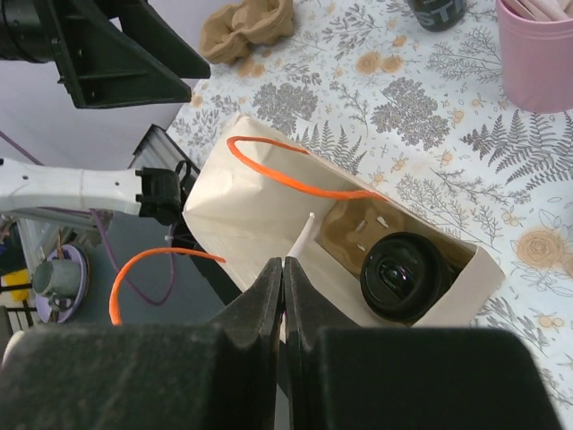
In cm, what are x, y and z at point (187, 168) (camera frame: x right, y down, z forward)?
(-20.3, -10.2, 71.9)

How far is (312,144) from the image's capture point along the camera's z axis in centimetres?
58.9

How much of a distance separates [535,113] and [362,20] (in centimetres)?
32.1

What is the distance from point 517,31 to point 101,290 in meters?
0.905

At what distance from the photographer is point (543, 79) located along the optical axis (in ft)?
1.173

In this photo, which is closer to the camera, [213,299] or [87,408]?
[87,408]

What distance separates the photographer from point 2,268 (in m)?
1.325

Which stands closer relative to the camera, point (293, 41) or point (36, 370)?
point (36, 370)

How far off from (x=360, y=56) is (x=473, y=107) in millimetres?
208

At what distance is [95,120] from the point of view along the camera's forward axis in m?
0.778

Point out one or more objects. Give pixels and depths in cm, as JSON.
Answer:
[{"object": "takeout coffee", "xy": [405, 273], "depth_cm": 33.3}]

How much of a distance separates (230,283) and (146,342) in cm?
60.4

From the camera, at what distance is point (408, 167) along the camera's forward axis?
1.600 feet

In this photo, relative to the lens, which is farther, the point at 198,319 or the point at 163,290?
the point at 163,290

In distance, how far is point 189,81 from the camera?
2.725ft

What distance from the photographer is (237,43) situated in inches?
26.73

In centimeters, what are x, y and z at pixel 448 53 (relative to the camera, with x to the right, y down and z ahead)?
(22.8, -23.4, 49.2)

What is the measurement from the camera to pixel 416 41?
0.524 metres
